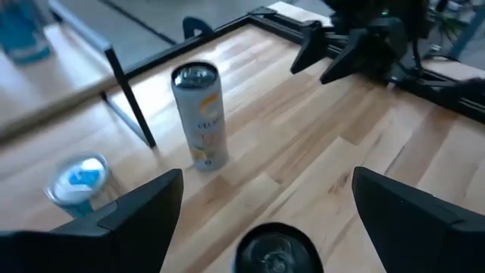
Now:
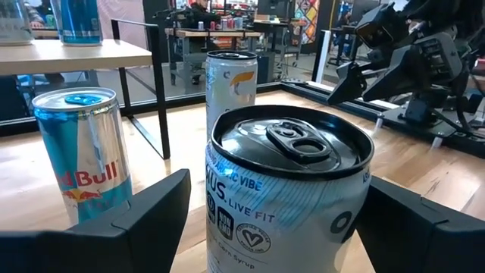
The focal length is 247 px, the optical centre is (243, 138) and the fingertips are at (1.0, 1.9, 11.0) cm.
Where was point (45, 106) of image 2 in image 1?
[58, 194]
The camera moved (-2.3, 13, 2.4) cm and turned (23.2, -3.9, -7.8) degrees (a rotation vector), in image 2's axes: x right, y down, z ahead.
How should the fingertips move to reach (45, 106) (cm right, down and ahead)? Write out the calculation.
Match in image 1: (58, 194)
Lens distortion: small
Without the rotation = (58, 194) rotated by (-23.2, 3.9, 7.8) degrees = (41, 279)
Parallax in y = 279 − 106 = 173 px
Pixels from centre = 279 − 138 = 141 px
Depth = (focal length × move down − pixels from centre × move ahead) / parallax = (247 × 13 − 141 × 2.4) / 173 = (3211 − 338.4) / 173 = 2872.6 / 173 = 16.6 cm
Right of the camera ≈ -13.5 cm
Down from the camera ≈ -2.2 cm
From the fingertips = (right, down, depth) − fingertips = (-13.5, -2.2, 16.6) − (1.0, 1.9, 11.0) = (-14.5, -4.1, 5.6) cm
Between the fingers? no
